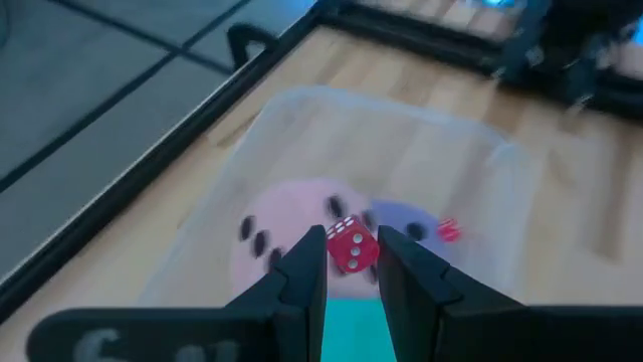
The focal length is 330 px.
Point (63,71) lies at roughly 1955 mm from the camera.
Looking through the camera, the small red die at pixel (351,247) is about 103 mm away.
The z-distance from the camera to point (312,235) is 96 mm.
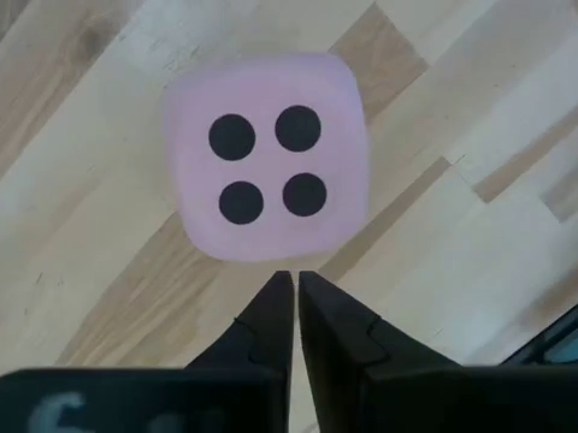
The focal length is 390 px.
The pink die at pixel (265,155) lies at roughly 148 mm from the camera.
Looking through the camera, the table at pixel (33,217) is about 224 mm away.
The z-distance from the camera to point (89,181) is 221 mm.
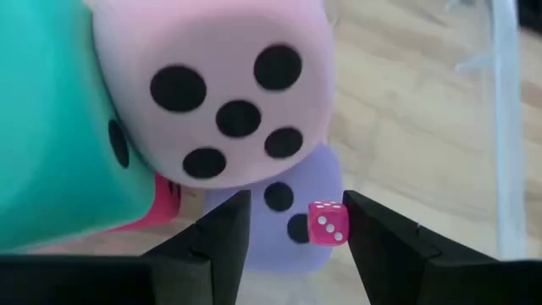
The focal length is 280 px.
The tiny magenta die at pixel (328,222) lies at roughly 97 mm from the camera.
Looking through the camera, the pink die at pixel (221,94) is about 91 mm away.
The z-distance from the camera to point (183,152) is 101 mm.
